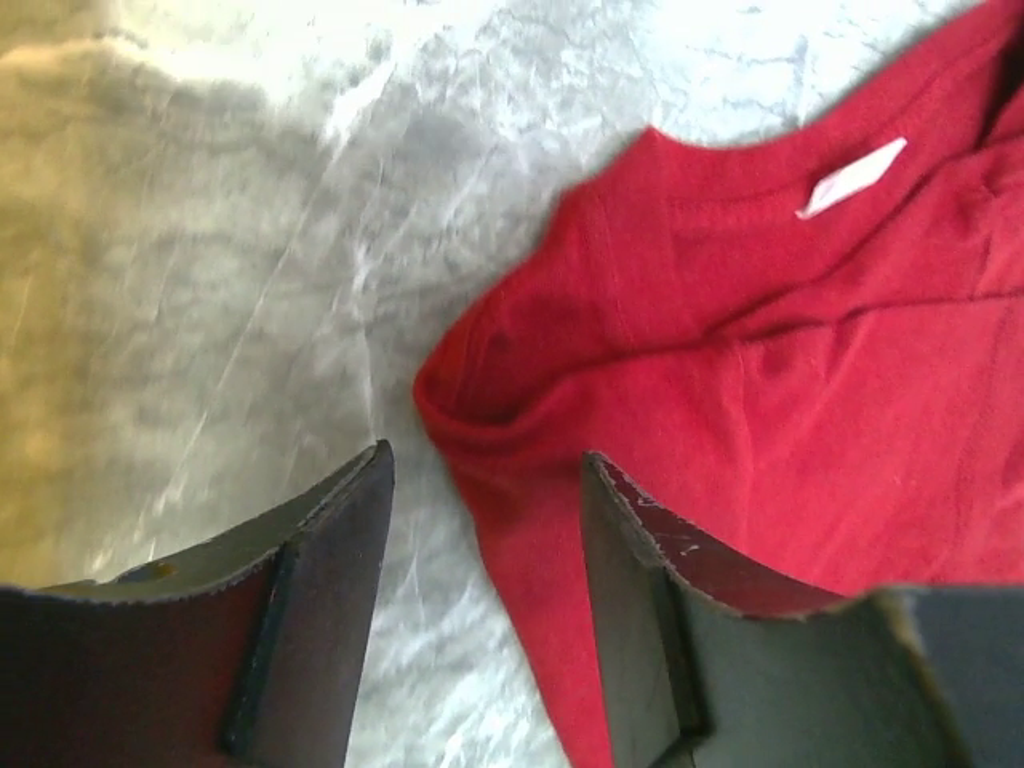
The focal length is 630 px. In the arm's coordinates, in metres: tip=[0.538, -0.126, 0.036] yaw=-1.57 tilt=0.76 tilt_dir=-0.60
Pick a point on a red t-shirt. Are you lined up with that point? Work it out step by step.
Red t-shirt: at (805, 383)
Going straight down, the gripper lands at: (463, 445)
Error right in the image ≈ 0.122 m
Error up in the image ≈ 0.003 m
Image right, in the arm's axes = (cos(yaw), sin(yaw)) = (cos(-1.57), sin(-1.57)) = (0.001, -1.000)
Image up, in the arm's axes = (-sin(yaw), cos(yaw)) = (1.000, 0.001)
Move = error right × image right + error up × image up = 0.122 × (0.001, -1.000) + 0.003 × (1.000, 0.001) = (0.003, -0.122) m
Goal = tip + move = (0.538, -0.126) + (0.003, -0.122) = (0.541, -0.248) m
Length of the move = √(0.003² + (-0.122)²) = 0.122 m
Lined up (within 0.02 m)? 0.122 ≥ 0.02, so no
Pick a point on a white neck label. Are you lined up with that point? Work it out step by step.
White neck label: at (840, 184)
Going straight down, the gripper lands at: (463, 445)
Error right in the image ≈ 0.131 m
Error up in the image ≈ 0.067 m
Image right, in the arm's axes = (cos(yaw), sin(yaw)) = (cos(-1.57), sin(-1.57)) = (0.001, -1.000)
Image up, in the arm's axes = (-sin(yaw), cos(yaw)) = (1.000, 0.001)
Move = error right × image right + error up × image up = 0.131 × (0.001, -1.000) + 0.067 × (1.000, 0.001) = (0.067, -0.131) m
Goal = tip + move = (0.538, -0.126) + (0.067, -0.131) = (0.605, -0.257) m
Length of the move = √(0.067² + (-0.131)²) = 0.147 m
Lined up (within 0.02 m)? 0.147 ≥ 0.02, so no
